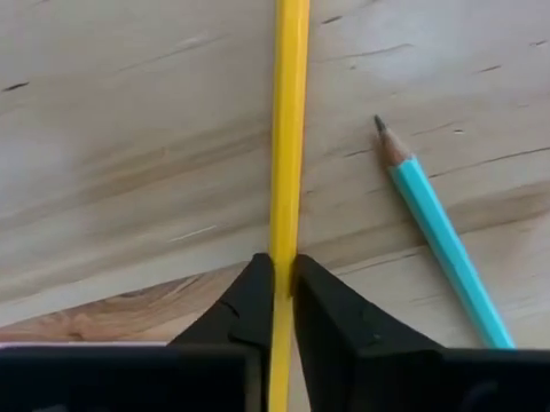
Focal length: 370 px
Alignment to the yellow pencil @ (x=287, y=127), two components please: lateral and vertical. 2 millimetres to the left and 43 millimetres up.
How should I move — left/right, up/down — so the gripper aims at the teal pencil @ (x=446, y=245)? Shift it 44 millimetres to the right and 10 millimetres up.
